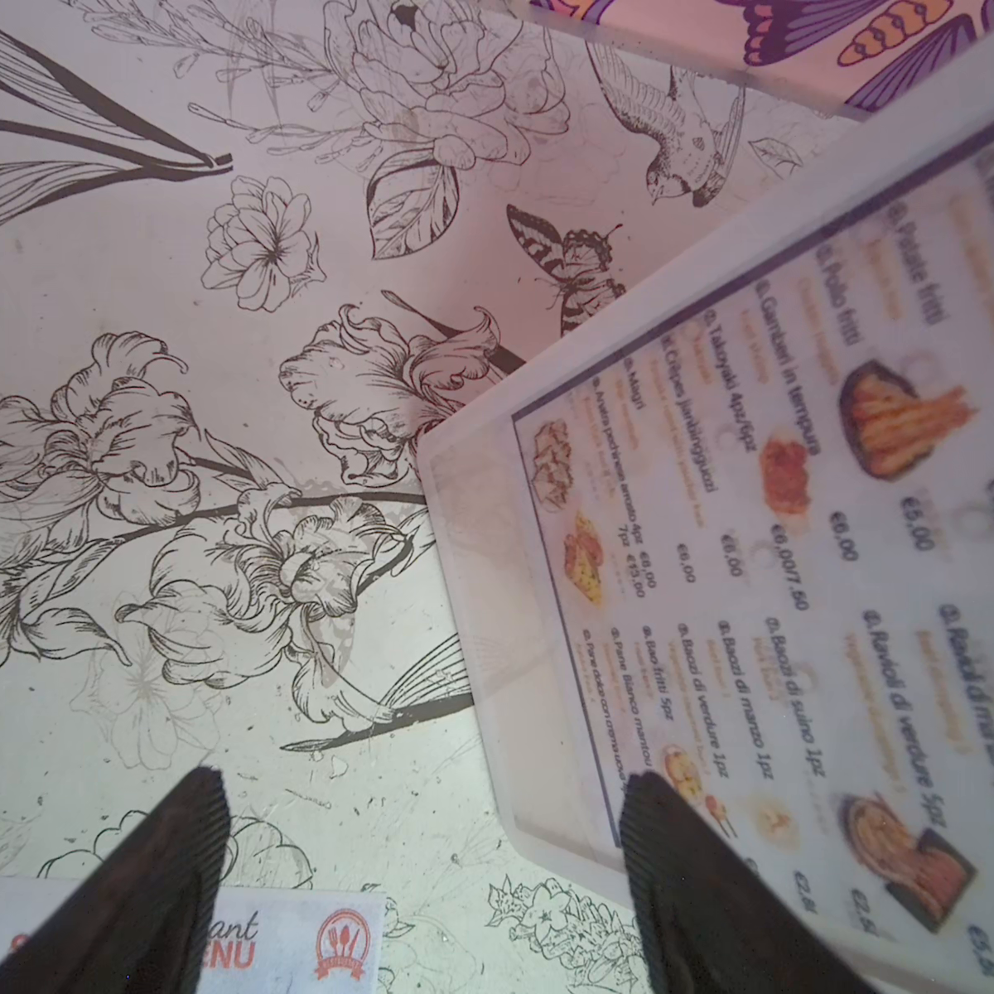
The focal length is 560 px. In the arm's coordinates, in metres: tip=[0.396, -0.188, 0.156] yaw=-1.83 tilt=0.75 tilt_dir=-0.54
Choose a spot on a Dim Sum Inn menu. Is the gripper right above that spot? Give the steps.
Dim Sum Inn menu: at (889, 499)
Going straight down, the gripper lands at: (341, 706)
Gap right in the picture: about 0.085 m
Gap up in the picture: about 0.049 m
Picture right, in the arm's axes = (cos(yaw), sin(yaw)) = (cos(-1.83), sin(-1.83)) = (-0.256, -0.967)
Picture up, in the arm's axes = (-sin(yaw), cos(yaw)) = (0.967, -0.256)
Move = gap right * picture right + gap up * picture up = 0.085 * (-0.256, -0.967) + 0.049 * (0.967, -0.256) = (0.026, -0.095) m
Goal = tip + move = (0.396, -0.188) + (0.026, -0.095) = (0.422, -0.283) m
Distance to move = sqrt(0.026^2 + (-0.095)^2) = 0.098 m
Lined up (within 0.02 m)? 0.098 >= 0.02, so no
